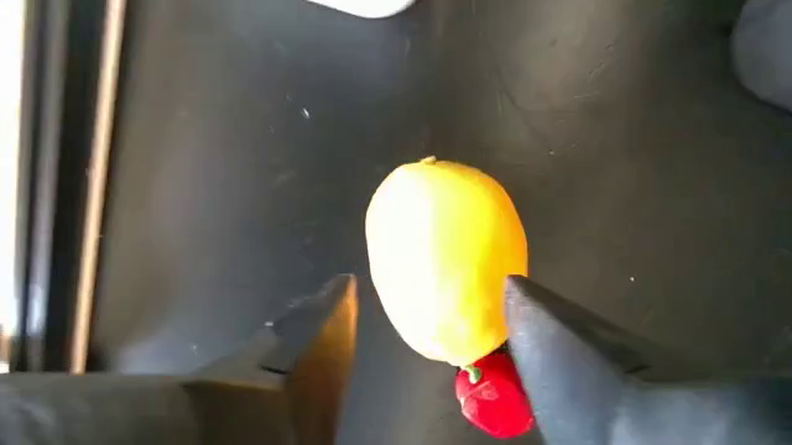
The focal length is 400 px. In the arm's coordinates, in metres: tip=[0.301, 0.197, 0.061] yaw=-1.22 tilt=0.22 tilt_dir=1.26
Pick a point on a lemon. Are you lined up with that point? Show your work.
Lemon: pixel (447, 258)
Going straight down, the gripper lands at: (437, 287)
Gap right in the image ≈ 0.003 m
Gap up in the image ≈ 0.008 m
Image right, in the arm's axes = (cos(yaw), sin(yaw)) = (cos(-1.22), sin(-1.22)) = (0.344, -0.939)
Image up, in the arm's axes = (-sin(yaw), cos(yaw)) = (0.939, 0.344)
Move = gap right · image right + gap up · image up = 0.003 · (0.344, -0.939) + 0.008 · (0.939, 0.344) = (0.009, 0.000) m
Target = tip + move = (0.301, 0.197) + (0.009, 0.000) = (0.310, 0.197) m
Distance to move = √(0.009² + 0.000²) = 0.009 m
Lined up (within 0.02 m)? 0.009 < 0.02, so yes
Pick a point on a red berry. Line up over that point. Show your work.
Red berry: pixel (491, 396)
Going straight down, the gripper lands at: (437, 287)
Gap right in the image ≈ 0.019 m
Gap up in the image ≈ -0.058 m
Image right, in the arm's axes = (cos(yaw), sin(yaw)) = (cos(-1.22), sin(-1.22)) = (0.344, -0.939)
Image up, in the arm's axes = (-sin(yaw), cos(yaw)) = (0.939, 0.344)
Move = gap right · image right + gap up · image up = 0.019 · (0.344, -0.939) + (-0.058) · (0.939, 0.344) = (-0.048, -0.038) m
Target = tip + move = (0.301, 0.197) + (-0.048, -0.038) = (0.253, 0.159) m
Distance to move = √((-0.048)² + (-0.038)²) = 0.061 m
Lined up already (within 0.02 m)? 0.061 ≥ 0.02, so no
